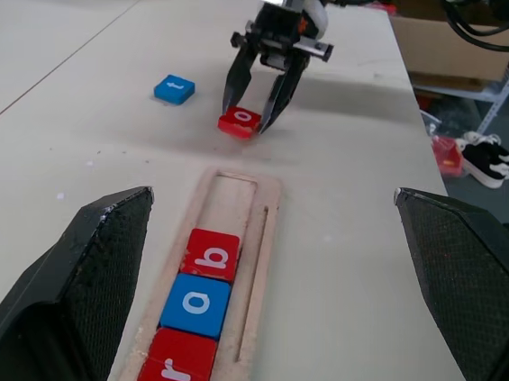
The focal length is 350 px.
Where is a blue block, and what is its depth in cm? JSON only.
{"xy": [197, 303], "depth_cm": 18.3}
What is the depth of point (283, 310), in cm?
19.0
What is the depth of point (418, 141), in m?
0.323
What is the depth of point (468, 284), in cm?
7.0
